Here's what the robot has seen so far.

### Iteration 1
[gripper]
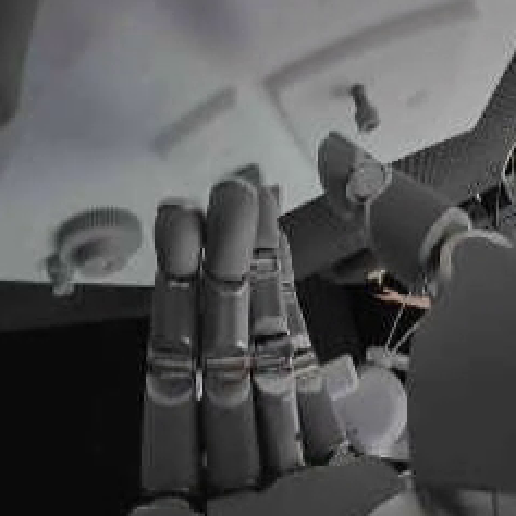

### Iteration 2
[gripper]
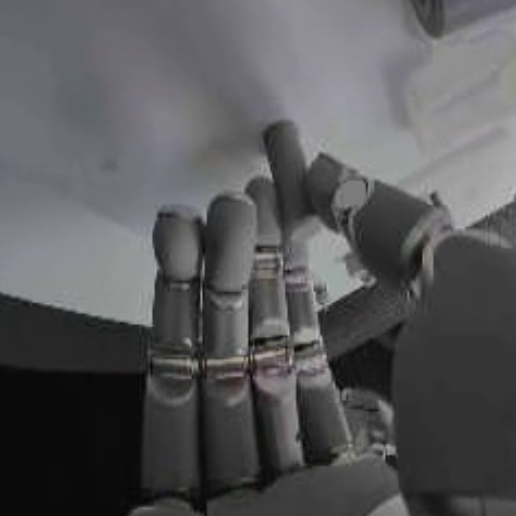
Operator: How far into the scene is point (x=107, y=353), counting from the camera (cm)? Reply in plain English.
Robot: Point (x=107, y=353) is at a depth of 30.2 centimetres.
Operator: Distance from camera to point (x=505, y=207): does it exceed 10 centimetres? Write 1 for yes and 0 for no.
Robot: 1
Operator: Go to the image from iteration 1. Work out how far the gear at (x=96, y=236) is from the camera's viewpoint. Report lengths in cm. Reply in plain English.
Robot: Looking through the camera, the gear at (x=96, y=236) is about 18.5 centimetres away.
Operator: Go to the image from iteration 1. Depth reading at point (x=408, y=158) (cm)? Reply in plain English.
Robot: In camera coordinates, point (x=408, y=158) has a depth of 26.5 centimetres.
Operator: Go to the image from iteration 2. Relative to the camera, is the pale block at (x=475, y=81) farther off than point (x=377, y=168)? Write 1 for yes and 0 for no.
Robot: 0
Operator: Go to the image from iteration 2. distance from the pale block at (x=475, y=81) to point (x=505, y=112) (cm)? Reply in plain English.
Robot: Straight-line distance, the pale block at (x=475, y=81) to point (x=505, y=112): 4.3 centimetres.
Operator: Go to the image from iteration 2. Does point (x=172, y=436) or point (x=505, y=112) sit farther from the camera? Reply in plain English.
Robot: Of the pair point (x=172, y=436) and point (x=505, y=112), the one farther out is point (x=505, y=112).
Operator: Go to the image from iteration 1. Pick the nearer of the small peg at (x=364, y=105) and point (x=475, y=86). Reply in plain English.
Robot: Checking the small peg at (x=364, y=105) against point (x=475, y=86), the one with less depth is the small peg at (x=364, y=105).
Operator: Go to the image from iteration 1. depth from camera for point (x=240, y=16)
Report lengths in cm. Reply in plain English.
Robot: The estimated depth of point (x=240, y=16) from the camera is 10.1 centimetres.
